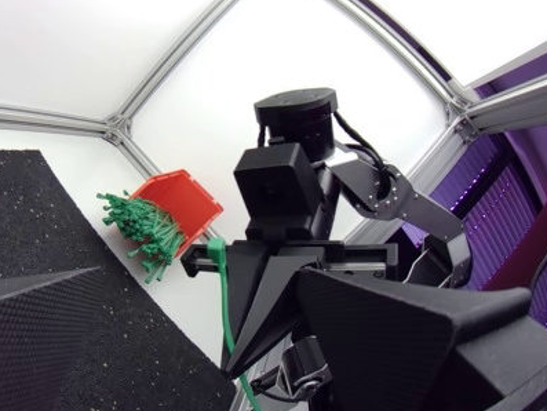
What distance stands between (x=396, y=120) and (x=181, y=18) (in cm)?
64.0

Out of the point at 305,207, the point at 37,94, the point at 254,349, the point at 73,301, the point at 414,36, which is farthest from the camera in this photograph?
the point at 414,36

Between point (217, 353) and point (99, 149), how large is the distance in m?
0.597

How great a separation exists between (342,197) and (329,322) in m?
0.742

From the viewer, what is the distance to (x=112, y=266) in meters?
0.453

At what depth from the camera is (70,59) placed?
520 mm

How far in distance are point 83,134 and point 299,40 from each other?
0.647m

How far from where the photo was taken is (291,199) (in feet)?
0.679

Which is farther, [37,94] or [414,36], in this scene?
[414,36]

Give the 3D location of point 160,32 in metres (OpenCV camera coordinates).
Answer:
(-0.278, -0.461, 0.696)

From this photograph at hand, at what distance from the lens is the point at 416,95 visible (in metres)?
0.764

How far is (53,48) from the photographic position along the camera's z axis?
453 millimetres

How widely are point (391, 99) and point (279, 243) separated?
0.719 meters

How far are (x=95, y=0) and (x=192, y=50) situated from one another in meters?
0.378

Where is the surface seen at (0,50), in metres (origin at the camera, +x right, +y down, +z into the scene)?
(-0.462, -0.280, 0.341)

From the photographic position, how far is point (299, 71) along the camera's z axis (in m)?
0.789

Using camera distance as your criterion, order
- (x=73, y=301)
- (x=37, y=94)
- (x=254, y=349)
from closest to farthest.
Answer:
1. (x=73, y=301)
2. (x=254, y=349)
3. (x=37, y=94)

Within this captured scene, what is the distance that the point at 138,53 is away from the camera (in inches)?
27.35

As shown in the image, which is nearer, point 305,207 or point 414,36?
point 305,207

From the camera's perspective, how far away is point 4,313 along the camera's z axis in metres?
0.046

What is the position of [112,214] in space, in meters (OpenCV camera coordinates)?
(-0.256, 0.016, 0.453)

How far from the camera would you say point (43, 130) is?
55.3 cm

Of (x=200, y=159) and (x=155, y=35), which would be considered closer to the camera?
(x=155, y=35)
